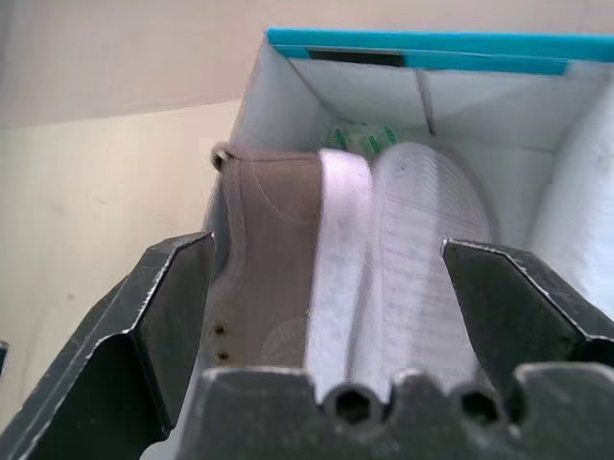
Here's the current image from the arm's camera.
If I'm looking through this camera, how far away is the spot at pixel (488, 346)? The distance from the camera to the spot at pixel (488, 346) comes out to 0.082 meters.
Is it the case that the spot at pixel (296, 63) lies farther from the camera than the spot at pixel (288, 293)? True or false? True.
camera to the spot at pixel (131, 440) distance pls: Along the camera's viewing axis, the spot at pixel (131, 440) is 0.061 meters out.
